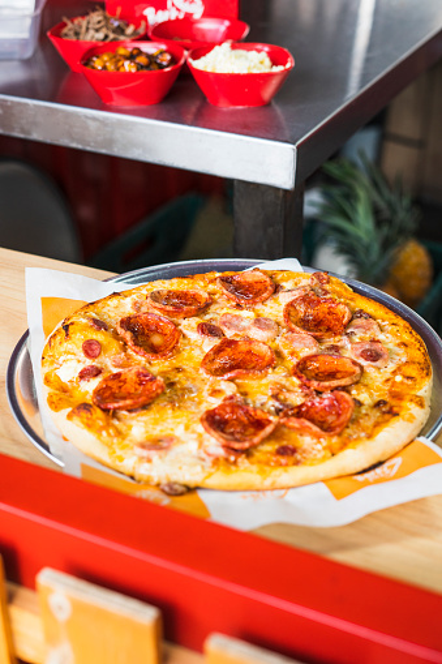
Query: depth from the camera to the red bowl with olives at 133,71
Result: 1.24 m.
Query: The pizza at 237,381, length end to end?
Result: 0.33 m.
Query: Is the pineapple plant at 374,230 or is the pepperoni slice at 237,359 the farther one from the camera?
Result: The pineapple plant.
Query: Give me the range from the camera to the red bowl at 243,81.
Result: 1.22 m.
